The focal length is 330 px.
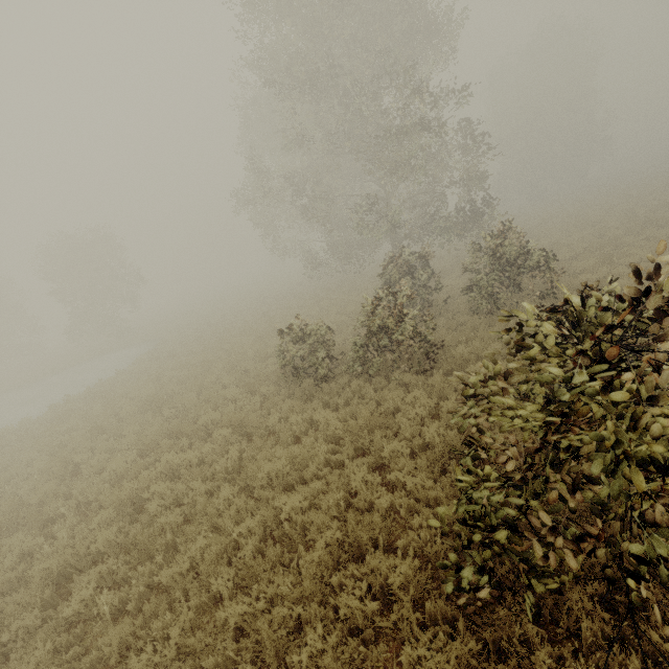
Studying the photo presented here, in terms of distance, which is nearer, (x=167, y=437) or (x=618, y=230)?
(x=167, y=437)

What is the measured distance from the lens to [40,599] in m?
5.88

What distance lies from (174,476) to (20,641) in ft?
12.0

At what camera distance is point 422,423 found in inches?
310

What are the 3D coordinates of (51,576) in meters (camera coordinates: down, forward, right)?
(4.52, 6.24, -5.28)

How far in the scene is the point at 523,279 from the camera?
11.5 meters

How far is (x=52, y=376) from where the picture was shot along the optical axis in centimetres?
2888

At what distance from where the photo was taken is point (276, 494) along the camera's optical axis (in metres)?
6.61

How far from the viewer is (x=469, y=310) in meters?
12.3

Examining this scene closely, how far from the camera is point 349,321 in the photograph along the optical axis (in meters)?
16.4

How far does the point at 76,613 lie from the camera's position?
5.63 meters

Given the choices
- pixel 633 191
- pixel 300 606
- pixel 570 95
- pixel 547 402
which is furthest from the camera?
pixel 570 95

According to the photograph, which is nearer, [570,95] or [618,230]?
[618,230]

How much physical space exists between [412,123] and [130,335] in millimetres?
33989

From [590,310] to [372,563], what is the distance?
13.5ft

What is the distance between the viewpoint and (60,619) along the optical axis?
556cm

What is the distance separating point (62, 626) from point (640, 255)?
19055 mm

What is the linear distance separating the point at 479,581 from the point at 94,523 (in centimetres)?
827

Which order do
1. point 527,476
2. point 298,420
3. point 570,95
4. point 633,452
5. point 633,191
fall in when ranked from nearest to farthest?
1. point 633,452
2. point 527,476
3. point 298,420
4. point 633,191
5. point 570,95

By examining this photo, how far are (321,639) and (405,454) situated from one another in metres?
3.11

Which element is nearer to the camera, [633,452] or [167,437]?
[633,452]
